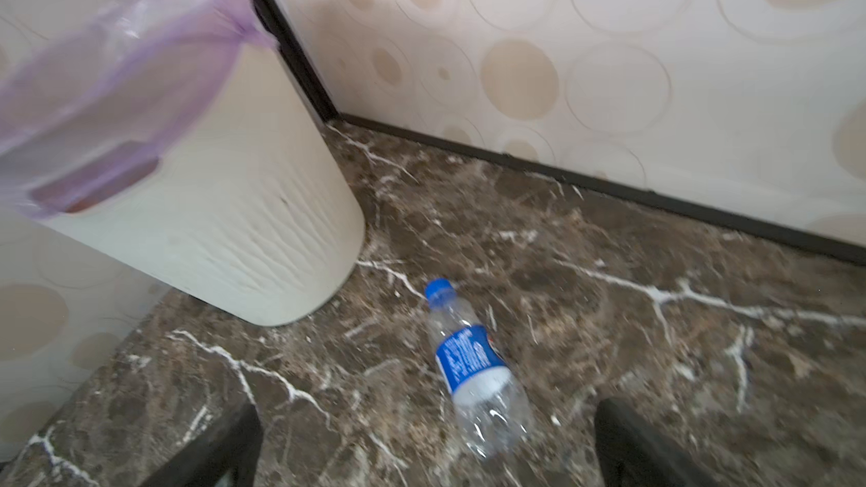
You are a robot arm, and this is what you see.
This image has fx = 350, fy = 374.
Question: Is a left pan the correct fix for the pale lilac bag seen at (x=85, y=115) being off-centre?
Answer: yes

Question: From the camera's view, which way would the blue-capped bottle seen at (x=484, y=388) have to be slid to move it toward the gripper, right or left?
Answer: left

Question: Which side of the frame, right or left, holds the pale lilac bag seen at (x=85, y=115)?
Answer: left

